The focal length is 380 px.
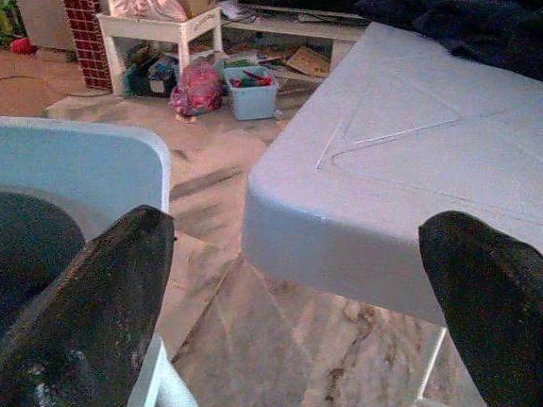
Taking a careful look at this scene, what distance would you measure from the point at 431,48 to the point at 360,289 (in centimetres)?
33.2

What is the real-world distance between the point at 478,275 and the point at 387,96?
0.729 ft

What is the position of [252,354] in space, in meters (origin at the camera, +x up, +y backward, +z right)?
(-0.349, -0.879, -0.043)

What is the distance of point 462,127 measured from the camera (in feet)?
0.812

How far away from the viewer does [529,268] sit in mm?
69

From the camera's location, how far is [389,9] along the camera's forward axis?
477 millimetres

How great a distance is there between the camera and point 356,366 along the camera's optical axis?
0.865 metres

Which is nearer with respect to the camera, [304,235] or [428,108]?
[304,235]

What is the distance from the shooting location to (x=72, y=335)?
6.1 cm

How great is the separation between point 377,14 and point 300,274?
426 mm

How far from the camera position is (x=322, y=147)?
0.202 m

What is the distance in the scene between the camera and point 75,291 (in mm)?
65

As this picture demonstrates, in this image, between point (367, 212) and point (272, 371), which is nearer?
point (367, 212)

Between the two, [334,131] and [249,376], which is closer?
[334,131]

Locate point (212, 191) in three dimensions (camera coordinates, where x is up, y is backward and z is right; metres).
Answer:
(0.042, -1.317, -0.202)

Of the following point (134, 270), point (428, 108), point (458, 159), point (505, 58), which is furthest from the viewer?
point (505, 58)

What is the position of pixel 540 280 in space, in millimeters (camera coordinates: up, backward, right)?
(-14, -67, 47)

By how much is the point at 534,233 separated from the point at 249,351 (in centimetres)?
81.1

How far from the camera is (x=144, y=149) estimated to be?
1.409ft

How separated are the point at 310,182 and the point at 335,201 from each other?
0.016 metres

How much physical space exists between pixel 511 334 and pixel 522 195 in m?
0.147

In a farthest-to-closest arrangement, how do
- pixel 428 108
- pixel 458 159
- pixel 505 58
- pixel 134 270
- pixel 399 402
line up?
pixel 399 402 → pixel 505 58 → pixel 428 108 → pixel 458 159 → pixel 134 270

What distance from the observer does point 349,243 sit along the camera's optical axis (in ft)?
0.514
